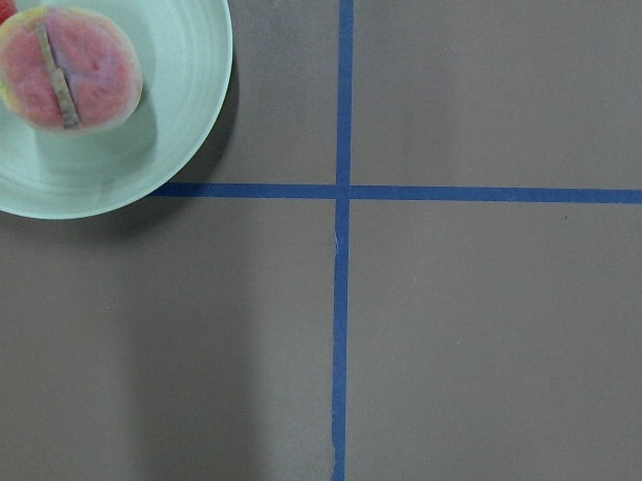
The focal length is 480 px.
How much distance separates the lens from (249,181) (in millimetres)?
348

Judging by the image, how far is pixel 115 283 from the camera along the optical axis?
1.138ft

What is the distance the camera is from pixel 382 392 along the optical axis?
35.6 centimetres

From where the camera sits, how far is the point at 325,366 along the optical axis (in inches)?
13.94

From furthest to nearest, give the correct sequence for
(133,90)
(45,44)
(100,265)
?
(100,265), (133,90), (45,44)

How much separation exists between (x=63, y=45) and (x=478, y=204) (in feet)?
0.942

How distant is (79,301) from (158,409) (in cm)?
9.8

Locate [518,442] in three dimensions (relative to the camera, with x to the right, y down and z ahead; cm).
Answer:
(14.9, 15.2, 36.0)

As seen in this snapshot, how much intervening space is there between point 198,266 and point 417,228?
0.163 meters

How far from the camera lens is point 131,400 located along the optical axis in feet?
1.147

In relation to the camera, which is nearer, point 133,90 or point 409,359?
point 133,90

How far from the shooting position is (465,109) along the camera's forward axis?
35.2cm

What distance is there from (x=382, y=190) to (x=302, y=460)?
0.685 ft

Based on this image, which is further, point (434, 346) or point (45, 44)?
point (434, 346)

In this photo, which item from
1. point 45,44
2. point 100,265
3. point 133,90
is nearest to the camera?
point 45,44

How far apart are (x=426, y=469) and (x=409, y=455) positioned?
1.7 centimetres

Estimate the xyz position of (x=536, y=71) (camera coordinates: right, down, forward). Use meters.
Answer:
(0.160, -0.126, 0.353)

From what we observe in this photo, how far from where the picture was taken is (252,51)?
1.134 ft

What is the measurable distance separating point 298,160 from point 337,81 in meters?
0.064

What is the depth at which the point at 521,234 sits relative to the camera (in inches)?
14.00

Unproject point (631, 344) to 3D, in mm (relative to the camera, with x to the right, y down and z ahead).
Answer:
(235, 79, 361)

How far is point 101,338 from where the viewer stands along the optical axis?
34.8 centimetres

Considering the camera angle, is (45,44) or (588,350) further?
(588,350)
